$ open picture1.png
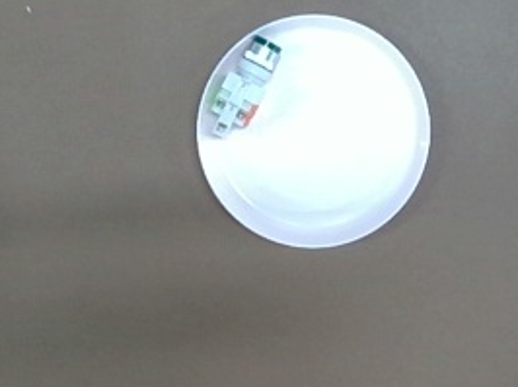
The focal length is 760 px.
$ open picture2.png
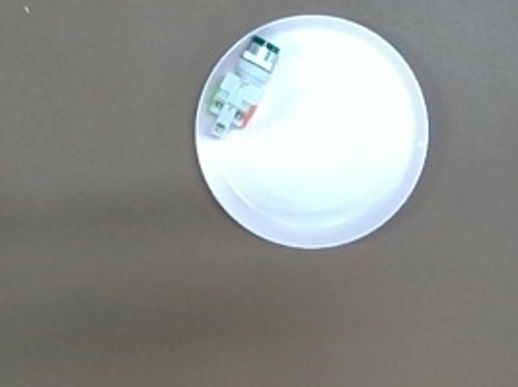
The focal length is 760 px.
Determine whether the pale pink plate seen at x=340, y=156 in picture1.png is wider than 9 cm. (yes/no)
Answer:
Yes
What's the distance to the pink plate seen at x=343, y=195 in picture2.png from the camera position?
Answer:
61.8 cm
